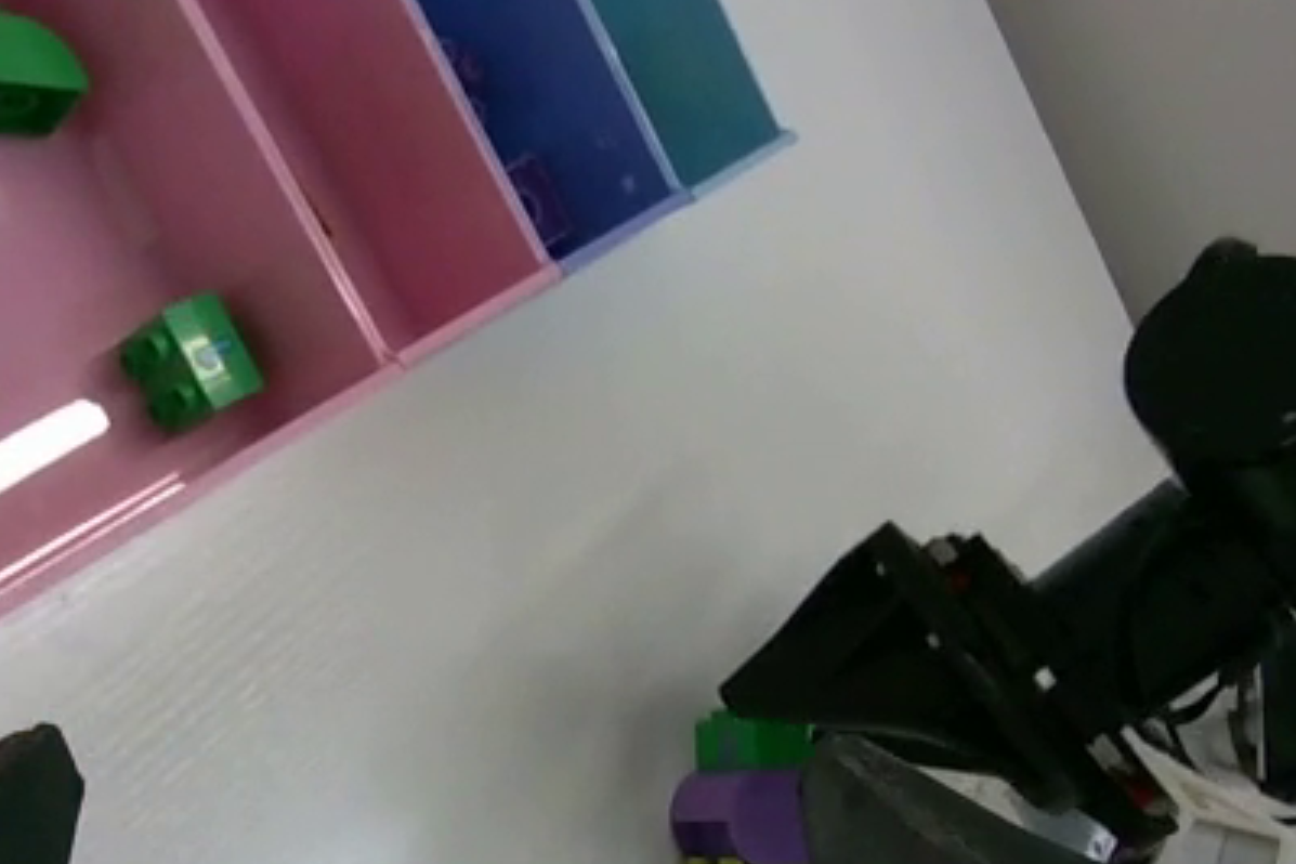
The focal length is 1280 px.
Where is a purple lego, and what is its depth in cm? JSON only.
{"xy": [725, 813], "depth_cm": 46.7}
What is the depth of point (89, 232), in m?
0.378
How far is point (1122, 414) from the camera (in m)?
0.766
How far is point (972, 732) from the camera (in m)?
0.398
